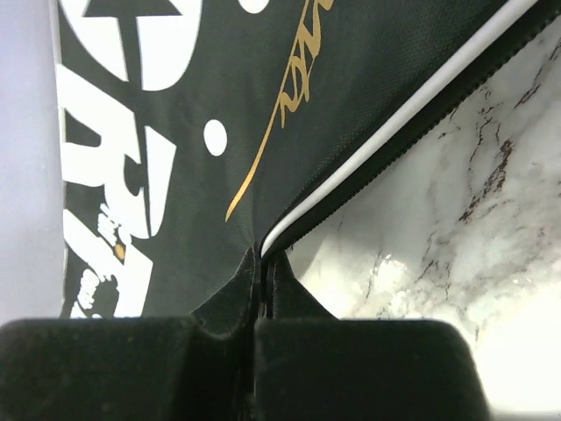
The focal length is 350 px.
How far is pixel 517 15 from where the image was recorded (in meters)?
0.083

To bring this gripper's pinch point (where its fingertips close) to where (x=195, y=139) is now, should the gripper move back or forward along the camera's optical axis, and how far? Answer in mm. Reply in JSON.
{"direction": "forward", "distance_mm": 28}

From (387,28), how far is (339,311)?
0.121 metres

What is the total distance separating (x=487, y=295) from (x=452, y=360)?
110 millimetres

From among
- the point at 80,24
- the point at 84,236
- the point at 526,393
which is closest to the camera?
the point at 526,393

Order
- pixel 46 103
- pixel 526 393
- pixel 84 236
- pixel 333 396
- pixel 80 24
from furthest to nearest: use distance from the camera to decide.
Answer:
1. pixel 84 236
2. pixel 46 103
3. pixel 80 24
4. pixel 526 393
5. pixel 333 396

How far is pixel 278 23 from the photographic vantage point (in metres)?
0.130

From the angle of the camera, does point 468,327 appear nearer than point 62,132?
Yes

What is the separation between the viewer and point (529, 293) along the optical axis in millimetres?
116

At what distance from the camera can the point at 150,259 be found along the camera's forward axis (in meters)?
0.235

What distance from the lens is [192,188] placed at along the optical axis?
19.1cm

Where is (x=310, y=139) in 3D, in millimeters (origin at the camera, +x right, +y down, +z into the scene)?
(11, -28, 135)

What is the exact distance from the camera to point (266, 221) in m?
0.164

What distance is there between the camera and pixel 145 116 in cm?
18.9

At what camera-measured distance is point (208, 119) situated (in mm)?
168

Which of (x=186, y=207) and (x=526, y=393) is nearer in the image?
(x=526, y=393)

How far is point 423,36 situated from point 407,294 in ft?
0.314

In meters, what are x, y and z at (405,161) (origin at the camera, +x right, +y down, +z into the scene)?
(0.044, -0.018, 0.124)

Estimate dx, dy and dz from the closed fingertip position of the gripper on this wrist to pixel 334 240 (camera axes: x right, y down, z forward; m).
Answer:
(0.029, -0.007, 0.004)

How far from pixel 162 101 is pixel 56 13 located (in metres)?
0.082

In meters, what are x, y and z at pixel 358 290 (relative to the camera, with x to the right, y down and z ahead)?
(0.034, 0.035, 0.155)

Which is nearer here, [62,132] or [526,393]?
[526,393]

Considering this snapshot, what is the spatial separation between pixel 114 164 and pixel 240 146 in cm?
10.4

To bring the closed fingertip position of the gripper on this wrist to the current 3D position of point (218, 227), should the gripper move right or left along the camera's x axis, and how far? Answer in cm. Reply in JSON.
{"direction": "left", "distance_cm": 2.9}

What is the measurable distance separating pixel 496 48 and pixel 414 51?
22 millimetres

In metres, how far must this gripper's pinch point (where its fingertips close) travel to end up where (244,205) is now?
0.036

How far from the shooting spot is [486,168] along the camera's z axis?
110mm
